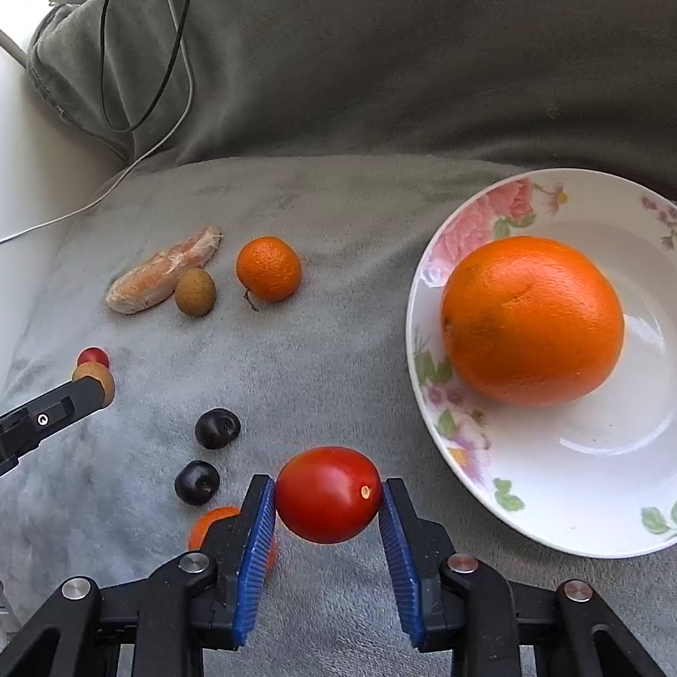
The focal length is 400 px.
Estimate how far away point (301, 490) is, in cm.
11.2
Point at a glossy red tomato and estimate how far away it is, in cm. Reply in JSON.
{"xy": [328, 495], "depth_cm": 10.9}
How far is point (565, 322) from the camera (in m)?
0.104
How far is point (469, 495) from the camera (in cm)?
15.8
